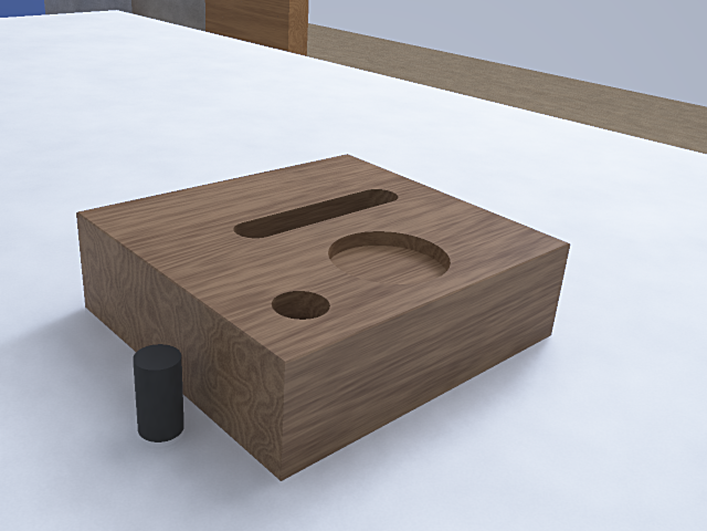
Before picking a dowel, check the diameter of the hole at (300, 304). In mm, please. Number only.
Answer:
19
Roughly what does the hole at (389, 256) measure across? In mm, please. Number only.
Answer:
45
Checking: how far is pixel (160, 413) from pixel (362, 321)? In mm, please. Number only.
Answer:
69
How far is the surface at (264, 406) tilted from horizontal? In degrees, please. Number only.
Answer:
90
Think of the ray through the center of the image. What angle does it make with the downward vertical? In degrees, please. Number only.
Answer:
64
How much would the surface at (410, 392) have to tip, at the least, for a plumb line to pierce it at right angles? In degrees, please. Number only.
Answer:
90
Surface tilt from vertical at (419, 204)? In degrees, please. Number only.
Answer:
90
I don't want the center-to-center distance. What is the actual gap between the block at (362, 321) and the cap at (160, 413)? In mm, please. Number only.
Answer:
8
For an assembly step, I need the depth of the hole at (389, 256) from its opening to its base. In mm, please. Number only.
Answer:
6
